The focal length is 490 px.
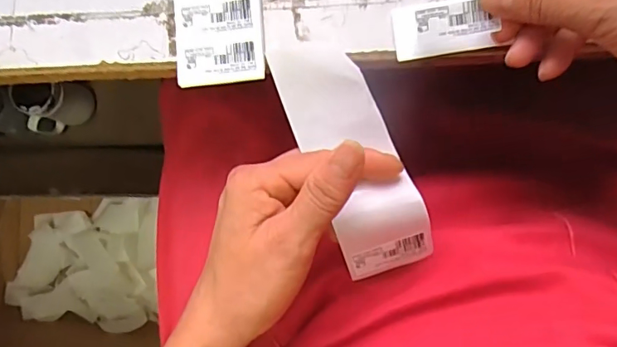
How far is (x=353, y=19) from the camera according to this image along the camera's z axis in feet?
0.981

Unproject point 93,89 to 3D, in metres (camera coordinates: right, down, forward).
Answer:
(-0.394, -0.154, 0.900)

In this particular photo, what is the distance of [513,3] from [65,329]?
3.878 feet

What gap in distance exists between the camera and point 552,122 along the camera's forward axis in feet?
1.234

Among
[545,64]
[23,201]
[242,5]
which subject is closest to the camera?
[545,64]

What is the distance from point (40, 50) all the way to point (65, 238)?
0.847 meters

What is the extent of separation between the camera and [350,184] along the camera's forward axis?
23.6cm

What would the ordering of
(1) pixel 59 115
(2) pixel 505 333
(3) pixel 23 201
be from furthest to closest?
(3) pixel 23 201 > (1) pixel 59 115 > (2) pixel 505 333

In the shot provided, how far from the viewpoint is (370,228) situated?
0.270 m

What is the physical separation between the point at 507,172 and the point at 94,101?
2.608 ft

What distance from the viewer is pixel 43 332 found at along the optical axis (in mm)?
1084

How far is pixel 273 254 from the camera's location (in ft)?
0.766

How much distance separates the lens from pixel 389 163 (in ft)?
0.883

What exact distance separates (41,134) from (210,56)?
0.707 meters

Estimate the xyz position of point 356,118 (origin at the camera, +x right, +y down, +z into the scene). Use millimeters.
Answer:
(28, -32, 284)

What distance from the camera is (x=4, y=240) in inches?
41.44

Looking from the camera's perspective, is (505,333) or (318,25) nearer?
(505,333)

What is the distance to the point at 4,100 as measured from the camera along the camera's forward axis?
0.782 metres

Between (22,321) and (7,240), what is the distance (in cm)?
17.7

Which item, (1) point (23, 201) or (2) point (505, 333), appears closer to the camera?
(2) point (505, 333)

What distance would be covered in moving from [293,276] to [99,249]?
36.74 inches

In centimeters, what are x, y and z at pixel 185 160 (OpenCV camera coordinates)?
(-9.8, -1.0, 38.9)

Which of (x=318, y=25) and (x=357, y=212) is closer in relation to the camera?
(x=357, y=212)
